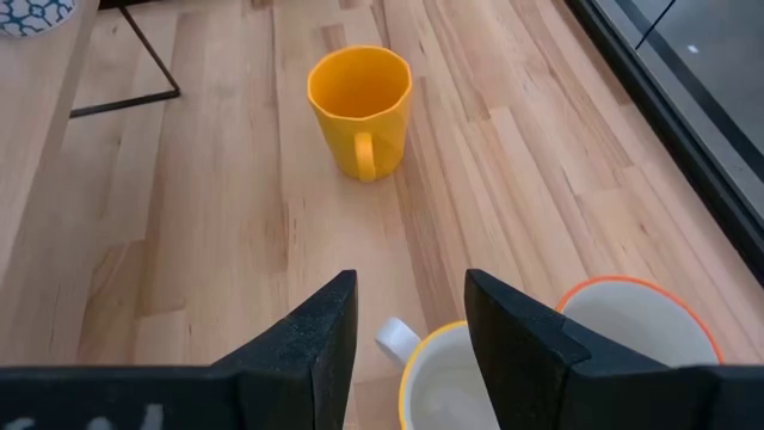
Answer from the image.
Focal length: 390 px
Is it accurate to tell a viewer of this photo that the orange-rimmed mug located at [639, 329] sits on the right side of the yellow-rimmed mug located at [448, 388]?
Yes
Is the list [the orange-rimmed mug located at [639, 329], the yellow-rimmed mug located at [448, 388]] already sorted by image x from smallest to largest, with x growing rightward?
No
